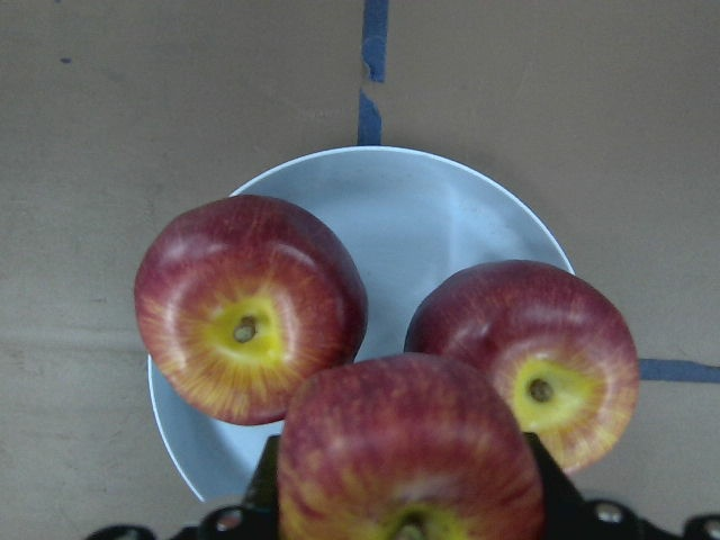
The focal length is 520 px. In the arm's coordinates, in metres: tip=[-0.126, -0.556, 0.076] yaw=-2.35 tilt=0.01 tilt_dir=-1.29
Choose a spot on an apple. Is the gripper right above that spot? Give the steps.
Apple: at (251, 297)
Spot straight below the gripper: (389, 385)
Error right in the picture ≈ -0.045 m
Error up in the picture ≈ 0.051 m
Picture right, in the arm's axes = (cos(yaw), sin(yaw)) = (cos(-2.35), sin(-2.35)) = (-0.703, -0.711)
Picture up, in the arm's axes = (-sin(yaw), cos(yaw)) = (0.711, -0.703)
Move = error right · picture right + error up · picture up = -0.045 · (-0.703, -0.711) + 0.051 · (0.711, -0.703) = (0.068, -0.004) m
Goal = tip + move = (-0.126, -0.556) + (0.068, -0.004) = (-0.058, -0.560) m
Length of the move = √(0.068² + (-0.004)²) = 0.068 m
Lined up (within 0.02 m)? 0.068 ≥ 0.02, so no
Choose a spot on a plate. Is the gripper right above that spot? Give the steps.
Plate: at (416, 216)
Spot straight below the gripper: (389, 385)
Error right in the picture ≈ 0.012 m
Error up in the picture ≈ 0.076 m
Picture right, in the arm's axes = (cos(yaw), sin(yaw)) = (cos(-2.35), sin(-2.35)) = (-0.703, -0.711)
Picture up, in the arm's axes = (-sin(yaw), cos(yaw)) = (0.711, -0.703)
Move = error right · picture right + error up · picture up = 0.012 · (-0.703, -0.711) + 0.076 · (0.711, -0.703) = (0.046, -0.062) m
Goal = tip + move = (-0.126, -0.556) + (0.046, -0.062) = (-0.080, -0.618) m
Length of the move = √(0.046² + (-0.062)²) = 0.077 m
Lined up (within 0.02 m)? 0.077 ≥ 0.02, so no
